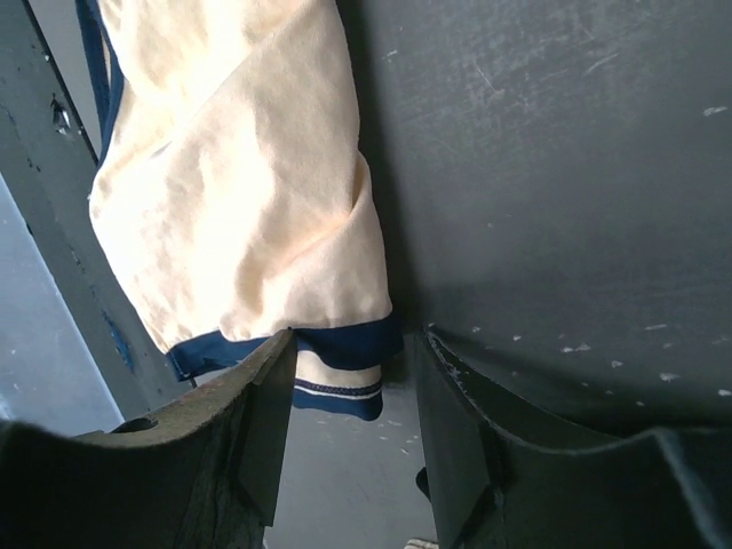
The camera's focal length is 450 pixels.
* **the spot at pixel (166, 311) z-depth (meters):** 0.204
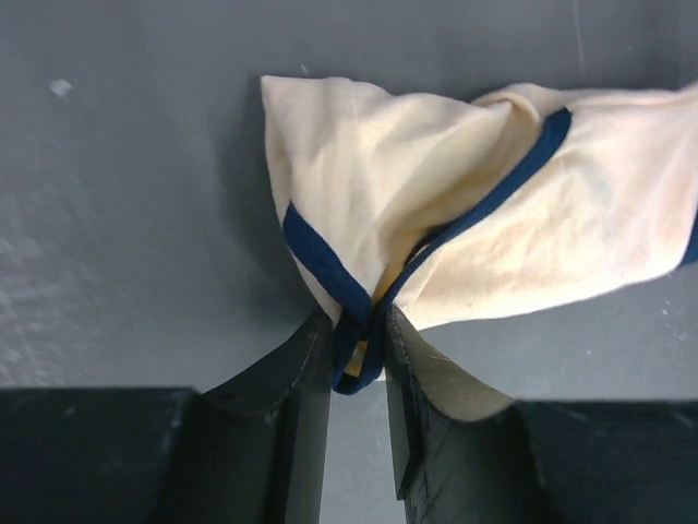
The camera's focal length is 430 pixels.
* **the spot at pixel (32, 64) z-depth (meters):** 0.102
